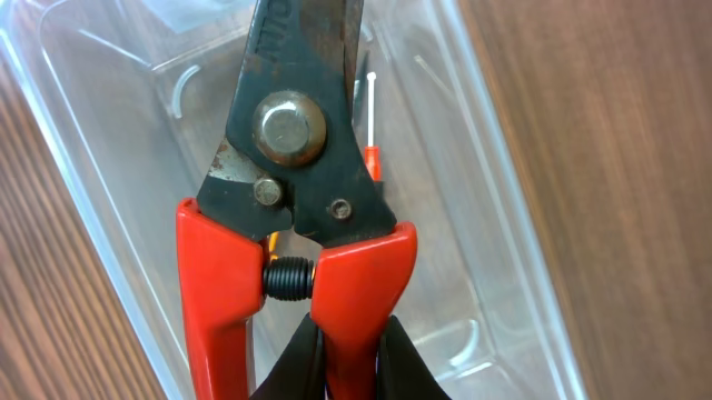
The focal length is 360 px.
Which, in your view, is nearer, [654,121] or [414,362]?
[414,362]

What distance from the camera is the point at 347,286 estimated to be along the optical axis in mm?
78

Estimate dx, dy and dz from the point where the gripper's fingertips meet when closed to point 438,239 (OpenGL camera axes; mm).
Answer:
(62, 5, -166)

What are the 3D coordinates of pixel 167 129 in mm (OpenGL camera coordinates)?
(-129, 48, -251)

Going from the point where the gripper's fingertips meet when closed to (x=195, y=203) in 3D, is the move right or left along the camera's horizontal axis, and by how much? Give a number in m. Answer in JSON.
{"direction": "left", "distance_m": 0.033}

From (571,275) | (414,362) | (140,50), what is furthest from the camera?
(571,275)

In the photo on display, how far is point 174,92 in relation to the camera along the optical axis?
248 millimetres

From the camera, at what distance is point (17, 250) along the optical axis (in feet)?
0.850

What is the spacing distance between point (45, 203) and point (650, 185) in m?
0.437

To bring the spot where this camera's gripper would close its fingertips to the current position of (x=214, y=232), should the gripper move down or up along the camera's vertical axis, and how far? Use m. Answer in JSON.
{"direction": "up", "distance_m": 0.028}

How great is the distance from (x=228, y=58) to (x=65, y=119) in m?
0.123

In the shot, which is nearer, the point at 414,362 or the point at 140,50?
the point at 414,362

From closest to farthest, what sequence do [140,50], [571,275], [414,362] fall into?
1. [414,362]
2. [140,50]
3. [571,275]

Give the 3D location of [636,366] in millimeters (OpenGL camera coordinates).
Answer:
(219, -129, -275)

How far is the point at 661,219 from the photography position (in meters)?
0.263

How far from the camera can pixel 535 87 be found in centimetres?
25.2

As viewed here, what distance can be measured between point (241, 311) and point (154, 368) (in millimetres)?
251

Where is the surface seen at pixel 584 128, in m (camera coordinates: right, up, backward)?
(0.165, 0.050, -0.255)

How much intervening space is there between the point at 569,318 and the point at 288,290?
271mm

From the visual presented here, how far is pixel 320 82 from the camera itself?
0.068 meters

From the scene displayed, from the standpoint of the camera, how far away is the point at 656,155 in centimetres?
25.8

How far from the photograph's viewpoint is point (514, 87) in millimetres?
252

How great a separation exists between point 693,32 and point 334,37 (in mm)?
315

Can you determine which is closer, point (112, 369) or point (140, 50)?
point (140, 50)

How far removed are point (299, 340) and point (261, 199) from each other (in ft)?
0.099

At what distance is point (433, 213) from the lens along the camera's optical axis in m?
0.258

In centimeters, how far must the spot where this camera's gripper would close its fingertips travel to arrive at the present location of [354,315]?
1.8
